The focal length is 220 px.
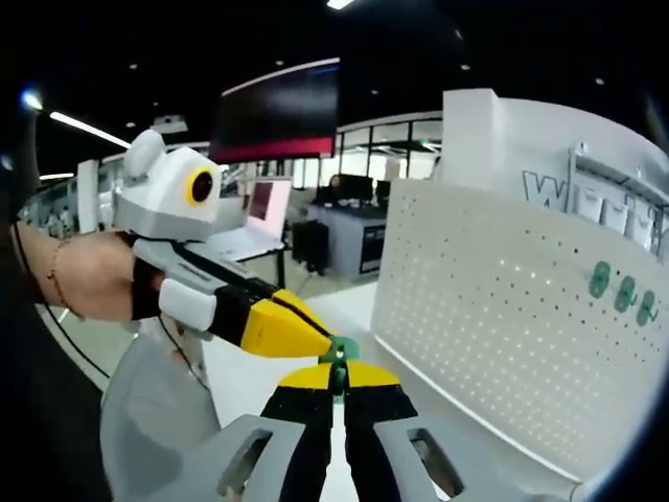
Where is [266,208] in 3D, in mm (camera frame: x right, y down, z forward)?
(-289, -201, 837)

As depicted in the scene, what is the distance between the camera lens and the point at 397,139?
3.786 metres

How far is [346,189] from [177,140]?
5130 mm

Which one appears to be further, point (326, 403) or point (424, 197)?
point (424, 197)

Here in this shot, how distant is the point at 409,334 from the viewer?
42.0 cm

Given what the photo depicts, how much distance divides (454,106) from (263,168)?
3.203m

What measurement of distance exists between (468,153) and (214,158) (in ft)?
8.584

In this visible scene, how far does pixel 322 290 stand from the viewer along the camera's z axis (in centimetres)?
236.6

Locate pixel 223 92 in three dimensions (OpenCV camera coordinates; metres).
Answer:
(-0.489, -0.707, 0.646)

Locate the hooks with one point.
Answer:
(622, 288)

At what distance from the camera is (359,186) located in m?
2.968

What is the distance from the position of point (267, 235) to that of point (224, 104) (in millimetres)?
609

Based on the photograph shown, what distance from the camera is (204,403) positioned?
28.6 cm

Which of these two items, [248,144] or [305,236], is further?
[305,236]

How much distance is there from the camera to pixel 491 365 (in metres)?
0.262

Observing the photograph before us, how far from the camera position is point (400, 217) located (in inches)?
15.95

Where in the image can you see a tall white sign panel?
(523, 136)

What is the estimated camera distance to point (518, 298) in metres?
0.227

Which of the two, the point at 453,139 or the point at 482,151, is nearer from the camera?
the point at 482,151

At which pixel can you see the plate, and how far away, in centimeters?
(502, 335), 24.9 centimeters
